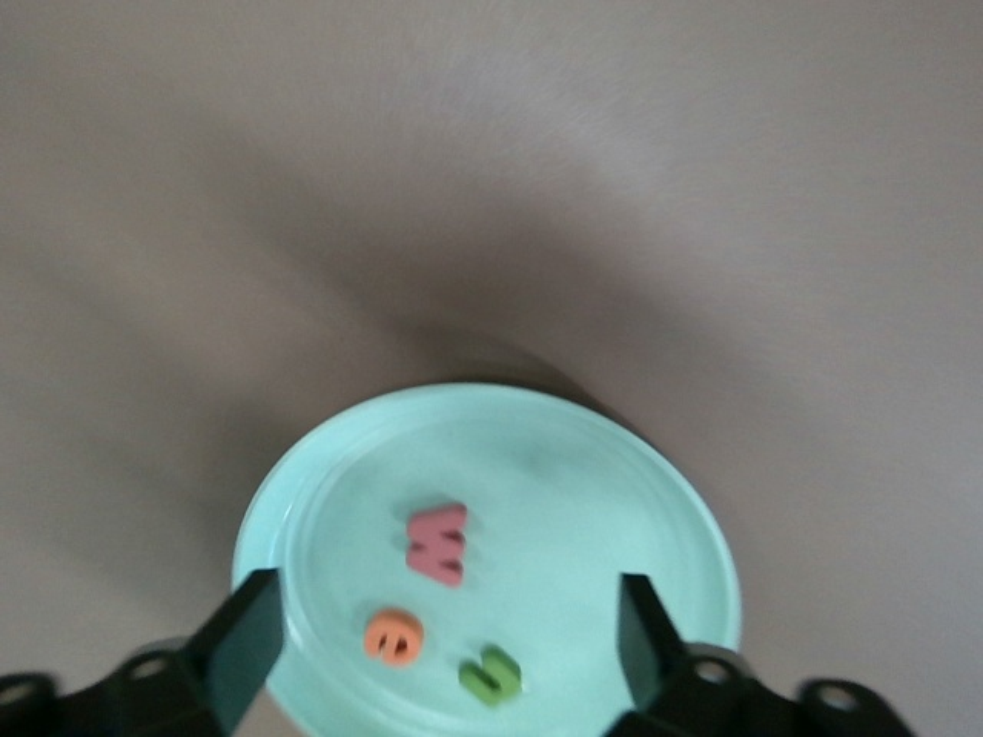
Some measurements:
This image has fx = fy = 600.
Say whether the arm needs to shift left or right to align with the blue plate at (575, 502).
right

what depth is the blue plate at (575, 502) at
In cm, please. Digits only.
23.7

